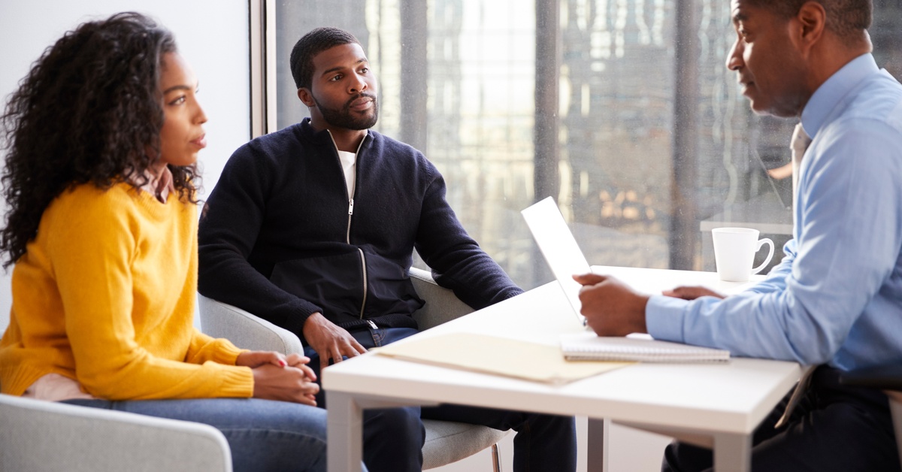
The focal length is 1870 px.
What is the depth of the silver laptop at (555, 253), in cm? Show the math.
Edge pixels: (524, 209), (585, 324)
Actual span: about 22.3 cm
Apparent span = sqrt((585 - 524)^2 + (324 - 209)^2) = 130 px
Distance from the camera = focal length * actual span / apparent span = 1870 * 22.3 / 130 = 320.8 cm
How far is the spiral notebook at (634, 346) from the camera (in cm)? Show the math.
Edge pixels: (559, 345), (729, 352)
Actual span: about 26.2 cm
Apparent span = sqrt((729 - 559)^2 + (352 - 345)^2) = 170 px
Distance from the camera = focal length * actual span / apparent span = 1870 * 26.2 / 170 = 288.2 cm
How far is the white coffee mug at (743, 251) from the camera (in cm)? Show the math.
Edge pixels: (713, 249), (774, 249)
Actual span: about 11.7 cm
Apparent span = 774 - 713 = 61 px
Distance from the camera = focal length * actual span / apparent span = 1870 * 11.7 / 61 = 358.7 cm
